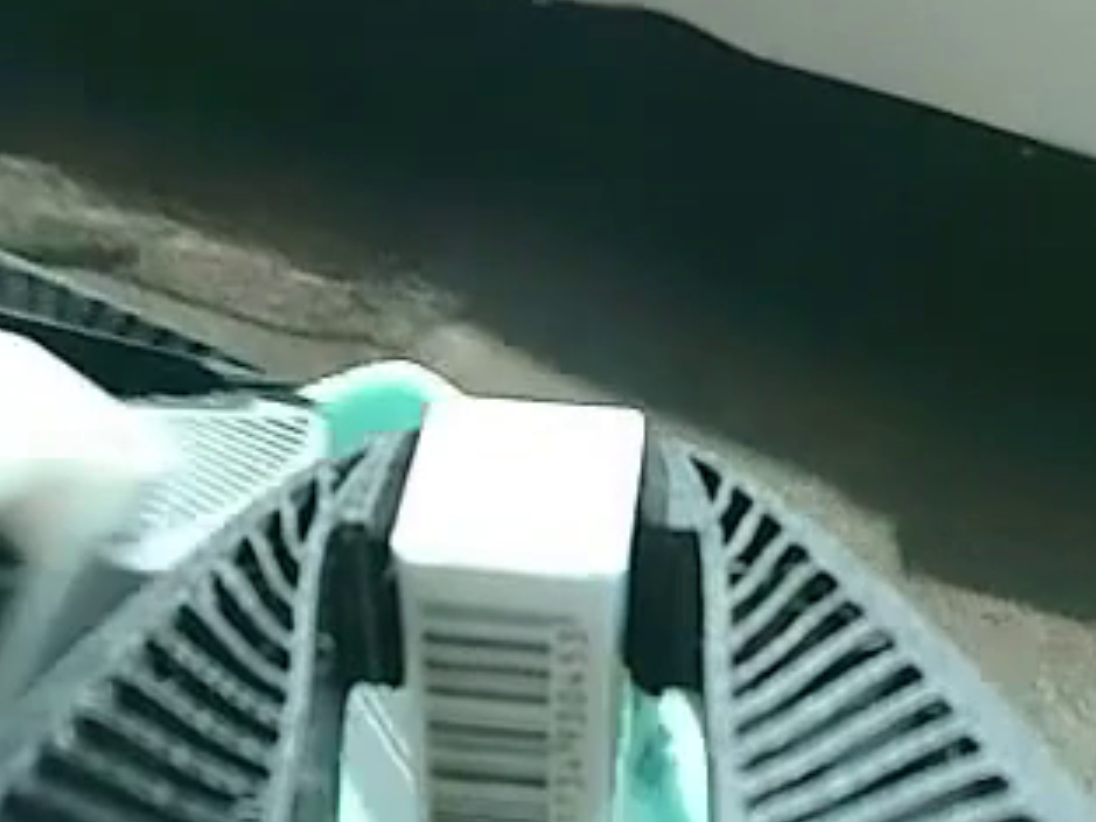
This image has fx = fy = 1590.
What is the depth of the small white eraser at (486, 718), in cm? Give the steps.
Actual size ≈ 1.6 cm
Opposite edges: (415, 715), (618, 726)
Size in pixels = √((618 - 415)² + (726 - 715)²) = 203 px
Depth = focal length · actual size / size in pixels = 1590 · 1.6 / 203 = 12.5 cm
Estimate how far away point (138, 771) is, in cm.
9.2
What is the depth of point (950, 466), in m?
0.415
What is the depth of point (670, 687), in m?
0.127
